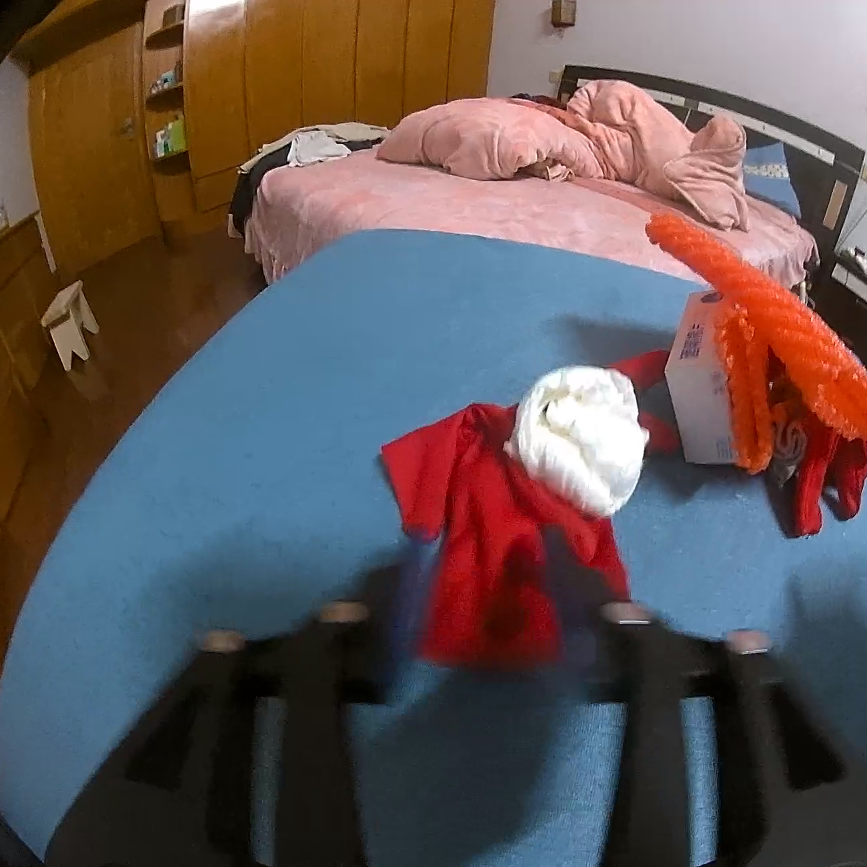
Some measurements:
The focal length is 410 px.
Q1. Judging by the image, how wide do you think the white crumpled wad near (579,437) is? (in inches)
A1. Probably around 2.1 inches.

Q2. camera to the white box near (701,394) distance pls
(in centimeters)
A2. It's 16.3 centimeters away.

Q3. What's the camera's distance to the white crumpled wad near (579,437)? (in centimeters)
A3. The camera is 14.6 centimeters from the white crumpled wad near (579,437).

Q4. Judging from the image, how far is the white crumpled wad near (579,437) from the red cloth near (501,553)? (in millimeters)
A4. Approximately 50 millimeters.

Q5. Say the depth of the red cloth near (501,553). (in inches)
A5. It's 5.6 inches away.

